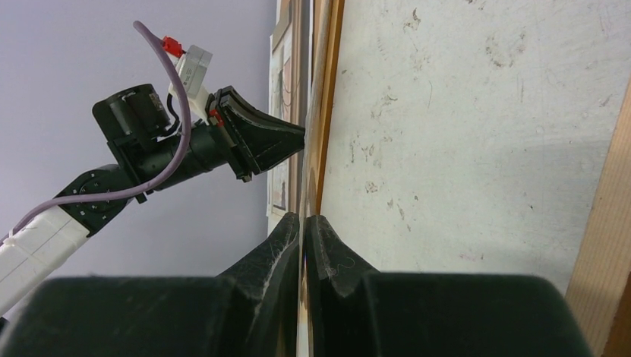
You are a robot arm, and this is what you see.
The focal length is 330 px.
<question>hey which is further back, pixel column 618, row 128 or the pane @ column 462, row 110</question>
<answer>the pane @ column 462, row 110</answer>
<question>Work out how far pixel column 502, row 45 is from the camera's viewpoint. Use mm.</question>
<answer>165 mm</answer>
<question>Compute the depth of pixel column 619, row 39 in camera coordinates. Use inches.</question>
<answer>4.7 in</answer>
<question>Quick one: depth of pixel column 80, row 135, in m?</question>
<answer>0.643 m</answer>
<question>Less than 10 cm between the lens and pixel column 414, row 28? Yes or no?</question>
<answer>no</answer>
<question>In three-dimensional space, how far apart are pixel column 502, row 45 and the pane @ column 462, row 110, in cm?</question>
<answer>3.8 cm</answer>
